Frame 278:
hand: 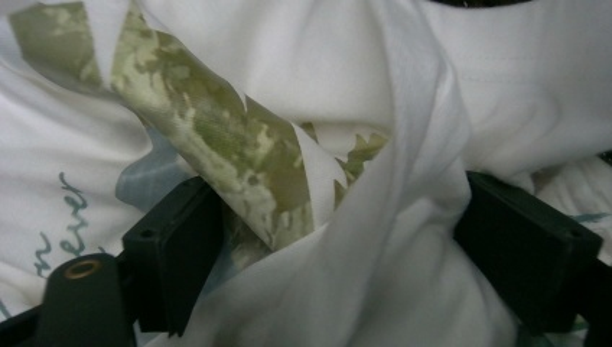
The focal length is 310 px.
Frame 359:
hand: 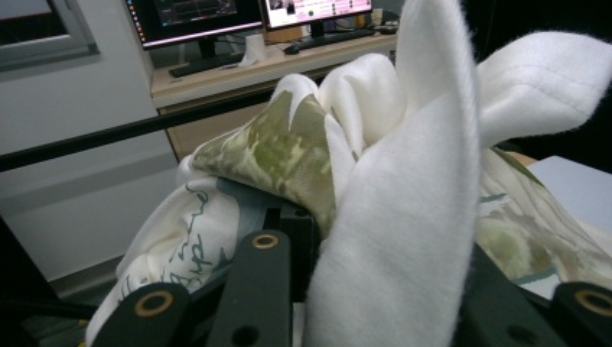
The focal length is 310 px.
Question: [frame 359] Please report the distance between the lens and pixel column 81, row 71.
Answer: 1.060 m

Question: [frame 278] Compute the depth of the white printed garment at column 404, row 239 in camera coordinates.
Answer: 0.083 m

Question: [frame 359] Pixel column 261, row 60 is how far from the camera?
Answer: 1.411 m

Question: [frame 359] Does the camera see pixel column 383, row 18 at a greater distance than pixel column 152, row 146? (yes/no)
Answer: Yes

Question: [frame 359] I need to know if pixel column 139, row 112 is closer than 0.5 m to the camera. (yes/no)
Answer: No

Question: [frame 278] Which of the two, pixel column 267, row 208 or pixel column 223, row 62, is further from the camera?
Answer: Pixel column 223, row 62

